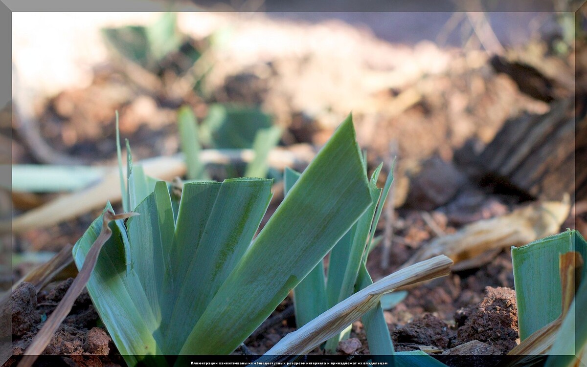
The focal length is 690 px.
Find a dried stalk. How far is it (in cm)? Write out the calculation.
Position in the image: (353, 310)
Opposite edges: (260, 360), (445, 257)
Apparent size = √((445 - 260)² + (360 - 257)²) = 212 px
Actual size ≈ 8.8 cm
Depth = focal length × actual size / apparent size = 690 × 8.8 / 212 = 28.6 cm
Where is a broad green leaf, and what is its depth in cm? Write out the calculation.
Position in the image: (287, 246)
Opposite edges: (203, 354), (358, 149)
Apparent size = √((358 - 203)² + (354 - 149)²) = 257 px
Actual size ≈ 10.5 cm
Depth = focal length × actual size / apparent size = 690 × 10.5 / 257 = 28.2 cm
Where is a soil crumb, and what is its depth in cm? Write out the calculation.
Position in the image: (490, 320)
Opposite edges: (458, 342), (515, 304)
Apparent size = √((515 - 458)² + (342 - 304)²) = 69 px
Actual size ≈ 3.3 cm
Depth = focal length × actual size / apparent size = 690 × 3.3 / 69 = 33.0 cm
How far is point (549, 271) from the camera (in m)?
0.288
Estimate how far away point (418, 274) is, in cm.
28.0
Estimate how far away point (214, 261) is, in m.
0.293
